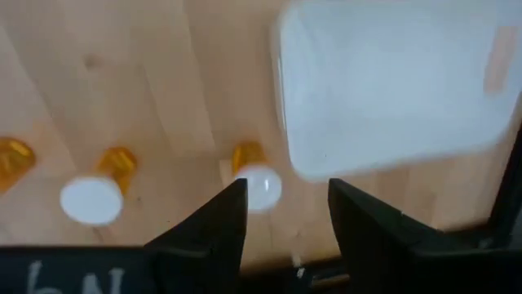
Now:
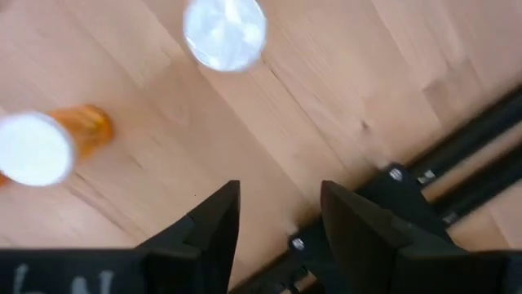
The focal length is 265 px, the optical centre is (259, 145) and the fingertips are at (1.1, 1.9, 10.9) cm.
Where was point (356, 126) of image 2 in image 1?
[294, 232]
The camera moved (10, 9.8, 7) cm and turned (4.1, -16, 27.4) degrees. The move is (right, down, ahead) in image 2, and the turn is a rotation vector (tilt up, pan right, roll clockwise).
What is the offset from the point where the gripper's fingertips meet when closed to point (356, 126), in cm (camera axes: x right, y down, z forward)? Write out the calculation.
In image 1: (294, 232)
Lens distortion: small
Corrected for the turn = (294, 232) rotated by (-4.1, 16, -27.4) degrees = (421, 215)
Parallax in y = 215 - 126 = 89 px
Pixels from centre = 215 - 145 = 70 px
Depth = (focal length * move down - pixels from centre * move ahead) / parallax = (265 * 9.8 - 70 * 7) / 89 = (2597 - 490) / 89 = 2107 / 89 = 23.7 cm
Right of the camera = (x - centre x) * depth / focal length = (356 - 259) * 23.7 / 265 = 8.7 cm
Down from the camera = (y - centre y) * depth / focal length = (126 - 145) * 23.7 / 265 = -1.7 cm
From the fingertips = (right, down, depth) - fingertips = (8.7, -1.7, 23.7) - (1.1, 1.9, 10.9) = (7.6, -3.6, 12.8) cm
Between the fingers? no
